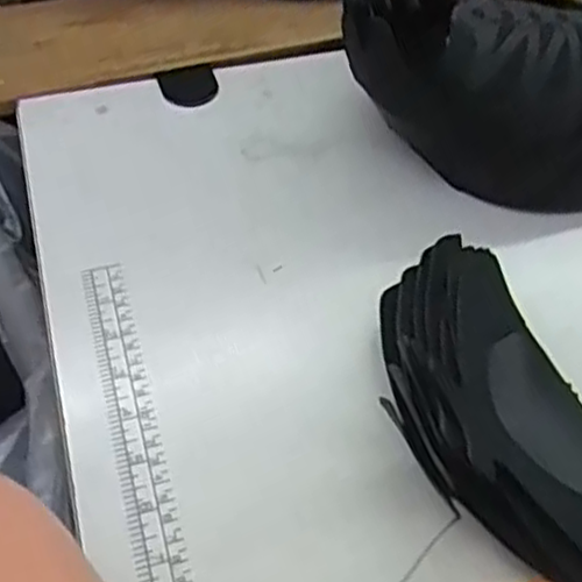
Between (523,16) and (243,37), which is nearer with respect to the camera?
(523,16)

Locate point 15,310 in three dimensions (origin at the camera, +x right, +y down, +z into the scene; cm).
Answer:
(-17.4, 1.2, 52.6)

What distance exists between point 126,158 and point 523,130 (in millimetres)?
264

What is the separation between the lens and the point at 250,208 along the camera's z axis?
55.7 centimetres

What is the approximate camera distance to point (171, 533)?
15.07 inches

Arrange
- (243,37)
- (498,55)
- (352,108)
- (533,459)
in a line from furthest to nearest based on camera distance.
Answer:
(243,37) > (352,108) > (498,55) > (533,459)

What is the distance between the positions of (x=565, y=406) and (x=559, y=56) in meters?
0.212

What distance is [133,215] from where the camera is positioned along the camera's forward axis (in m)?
0.588

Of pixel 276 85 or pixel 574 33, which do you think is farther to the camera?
pixel 276 85

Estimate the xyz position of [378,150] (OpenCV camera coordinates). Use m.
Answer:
(0.057, -0.090, 0.538)

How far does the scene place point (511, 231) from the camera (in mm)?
500

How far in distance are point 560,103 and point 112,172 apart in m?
0.297

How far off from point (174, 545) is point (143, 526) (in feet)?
0.055

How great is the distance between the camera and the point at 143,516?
386mm

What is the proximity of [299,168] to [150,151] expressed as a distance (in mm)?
105

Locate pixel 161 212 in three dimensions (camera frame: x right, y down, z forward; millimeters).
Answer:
(-91, -55, 585)

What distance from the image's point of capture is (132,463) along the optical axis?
404 mm

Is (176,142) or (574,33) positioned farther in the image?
(176,142)

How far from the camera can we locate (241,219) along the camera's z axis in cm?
56.3

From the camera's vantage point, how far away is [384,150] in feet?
1.755

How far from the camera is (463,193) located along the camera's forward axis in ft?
1.706

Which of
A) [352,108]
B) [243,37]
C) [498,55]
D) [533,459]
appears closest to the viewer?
[533,459]

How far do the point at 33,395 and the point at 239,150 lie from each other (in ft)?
0.669
